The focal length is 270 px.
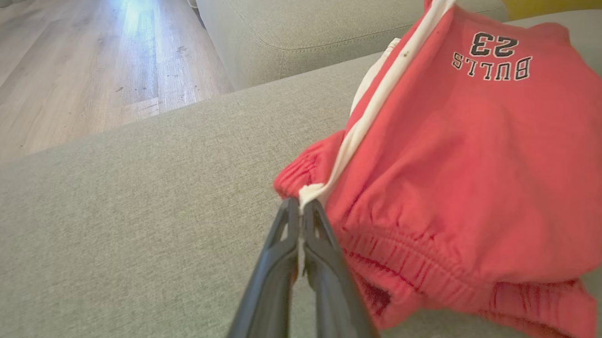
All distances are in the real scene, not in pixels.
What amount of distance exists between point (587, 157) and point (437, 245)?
0.387 feet

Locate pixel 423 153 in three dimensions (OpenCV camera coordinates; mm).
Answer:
(61, -8, 135)

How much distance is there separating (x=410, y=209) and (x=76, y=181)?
9.43 inches

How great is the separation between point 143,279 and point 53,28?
7.862 ft

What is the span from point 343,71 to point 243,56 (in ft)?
1.015

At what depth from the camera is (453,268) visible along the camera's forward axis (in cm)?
9.6

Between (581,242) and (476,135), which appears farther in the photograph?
(476,135)

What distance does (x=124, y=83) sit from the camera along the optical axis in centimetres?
110.2

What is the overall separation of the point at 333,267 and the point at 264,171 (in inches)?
4.83

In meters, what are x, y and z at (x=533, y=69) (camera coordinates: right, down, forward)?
(0.175, -0.075, 0.201)

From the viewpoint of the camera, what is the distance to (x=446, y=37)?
0.231 metres

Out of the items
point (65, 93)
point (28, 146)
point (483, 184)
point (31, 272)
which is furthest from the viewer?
point (65, 93)

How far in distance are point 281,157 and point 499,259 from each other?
0.138 m

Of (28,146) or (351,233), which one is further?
(28,146)

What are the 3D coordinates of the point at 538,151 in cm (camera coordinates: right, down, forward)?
(13.4, -1.0, 14.9)

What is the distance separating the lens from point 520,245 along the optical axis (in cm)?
10.1

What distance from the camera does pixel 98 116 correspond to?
0.942 m

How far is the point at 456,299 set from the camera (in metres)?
0.097

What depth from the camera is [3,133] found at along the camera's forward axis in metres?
0.915

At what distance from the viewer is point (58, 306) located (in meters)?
0.132

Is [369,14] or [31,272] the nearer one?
[31,272]

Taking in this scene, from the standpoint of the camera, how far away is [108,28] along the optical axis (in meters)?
1.602

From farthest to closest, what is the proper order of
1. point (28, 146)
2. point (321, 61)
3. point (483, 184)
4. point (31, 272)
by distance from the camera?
point (28, 146) → point (321, 61) → point (31, 272) → point (483, 184)
